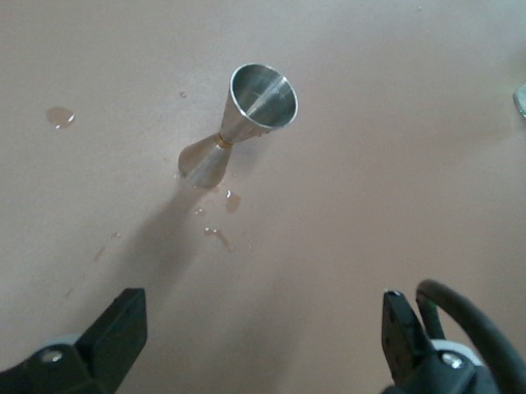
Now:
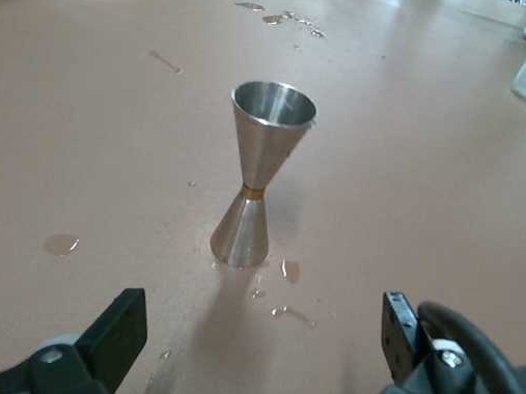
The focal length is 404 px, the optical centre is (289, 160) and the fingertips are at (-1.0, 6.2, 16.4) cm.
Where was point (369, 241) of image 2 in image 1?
[305, 198]
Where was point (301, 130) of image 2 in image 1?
[271, 129]
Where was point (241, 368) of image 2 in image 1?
[165, 263]
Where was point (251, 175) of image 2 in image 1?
[226, 133]
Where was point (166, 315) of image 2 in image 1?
[126, 205]
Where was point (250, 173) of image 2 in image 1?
[225, 131]
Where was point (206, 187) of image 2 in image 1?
[195, 102]
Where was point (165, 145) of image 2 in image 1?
[172, 44]
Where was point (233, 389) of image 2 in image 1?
[155, 276]
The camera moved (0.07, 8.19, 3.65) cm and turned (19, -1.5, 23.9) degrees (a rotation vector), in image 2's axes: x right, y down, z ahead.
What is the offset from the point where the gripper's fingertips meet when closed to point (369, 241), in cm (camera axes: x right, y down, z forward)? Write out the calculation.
Match in image 1: (305, 198)
Lens distortion: small
Without the rotation = (305, 198) rotated by (-19, 1.5, -23.9) degrees = (362, 326)
Disparity in y = 326 - 241 = 85 px
Pixels from centre = 326 - 160 = 166 px
Depth = (focal length * move down - pixels from centre * move ahead) / disparity = (404 * 8.19 - 166 * 3.65) / 85 = (3308.76 - 605.9) / 85 = 2702.86 / 85 = 31.8 cm
Right of the camera = (x - centre x) * depth / focal length = (369 - 289) * 31.8 / 404 = 6.3 cm
Down from the camera = (y - centre y) * depth / focal length = (241 - 160) * 31.8 / 404 = 6.4 cm
Offset = (right, down, depth) - fingertips = (6.3, 6.4, 31.8) - (-1.0, 6.2, 16.4) = (7.3, 0.2, 15.4) cm
If I closed now, would that point be between the fingertips? no
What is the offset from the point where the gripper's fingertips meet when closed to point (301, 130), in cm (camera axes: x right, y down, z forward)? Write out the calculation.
Match in image 1: (271, 129)
Lens distortion: small
Without the rotation = (271, 129) rotated by (-19, 1.5, -23.9) degrees = (298, 270)
Disparity in y = 270 - 130 = 140 px
Pixels from centre = 270 - 160 = 110 px
Depth = (focal length * move down - pixels from centre * move ahead) / disparity = (404 * 8.19 - 110 * 3.65) / 140 = (3308.76 - 401.5) / 140 = 2907.26 / 140 = 20.8 cm
Right of the camera = (x - centre x) * depth / focal length = (301 - 289) * 20.8 / 404 = 0.6 cm
Down from the camera = (y - centre y) * depth / focal length = (130 - 160) * 20.8 / 404 = -1.5 cm
Offset = (right, down, depth) - fingertips = (0.6, -1.5, 20.8) - (-1.0, 6.2, 16.4) = (1.6, -7.7, 4.4) cm
If I closed now, would that point be between the fingertips? no
